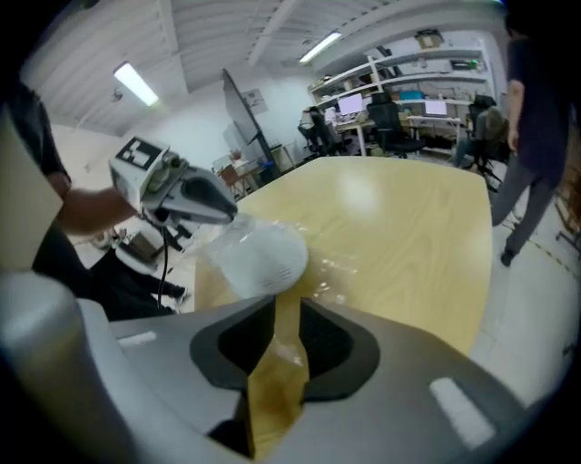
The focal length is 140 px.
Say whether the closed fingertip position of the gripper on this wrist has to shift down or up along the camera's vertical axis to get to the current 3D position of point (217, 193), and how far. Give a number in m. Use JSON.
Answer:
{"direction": "up", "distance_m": 0.112}

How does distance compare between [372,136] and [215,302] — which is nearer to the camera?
[215,302]

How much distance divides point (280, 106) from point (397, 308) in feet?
12.69

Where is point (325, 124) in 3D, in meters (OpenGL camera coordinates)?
(0.593, 1.740, -1.897)

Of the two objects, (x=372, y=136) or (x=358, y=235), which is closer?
(x=358, y=235)

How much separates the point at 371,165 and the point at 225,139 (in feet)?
10.07

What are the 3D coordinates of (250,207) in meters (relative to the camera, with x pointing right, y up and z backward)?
(-0.122, 0.068, -0.413)

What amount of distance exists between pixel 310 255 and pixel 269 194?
316mm

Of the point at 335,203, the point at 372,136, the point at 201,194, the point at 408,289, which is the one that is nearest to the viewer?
the point at 408,289

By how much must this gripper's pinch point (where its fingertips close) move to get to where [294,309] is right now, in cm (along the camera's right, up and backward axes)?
(1.2, -3.4, -3.0)

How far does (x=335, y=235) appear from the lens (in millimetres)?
200

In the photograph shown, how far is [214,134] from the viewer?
7.546ft

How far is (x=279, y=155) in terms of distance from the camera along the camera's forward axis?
283.4 centimetres

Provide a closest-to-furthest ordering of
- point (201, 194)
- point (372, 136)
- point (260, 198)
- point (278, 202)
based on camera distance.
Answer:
1. point (201, 194)
2. point (278, 202)
3. point (260, 198)
4. point (372, 136)

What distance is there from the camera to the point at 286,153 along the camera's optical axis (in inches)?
110.97

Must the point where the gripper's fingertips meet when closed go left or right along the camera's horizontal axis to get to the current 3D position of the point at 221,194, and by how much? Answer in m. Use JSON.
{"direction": "left", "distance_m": 0.100}

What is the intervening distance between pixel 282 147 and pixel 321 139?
96.4cm

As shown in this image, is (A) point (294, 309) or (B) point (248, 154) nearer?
(A) point (294, 309)

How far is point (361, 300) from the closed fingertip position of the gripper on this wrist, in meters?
0.08

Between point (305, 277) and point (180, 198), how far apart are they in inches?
7.83

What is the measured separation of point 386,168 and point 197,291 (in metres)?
0.51

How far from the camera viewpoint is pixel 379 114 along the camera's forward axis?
131.3cm

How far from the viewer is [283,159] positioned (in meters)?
2.93

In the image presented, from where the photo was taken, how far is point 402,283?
11.1cm

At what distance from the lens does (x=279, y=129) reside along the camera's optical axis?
9.057 feet

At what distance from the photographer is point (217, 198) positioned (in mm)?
209

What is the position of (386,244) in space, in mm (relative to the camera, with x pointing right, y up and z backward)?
(124, -19, -154)
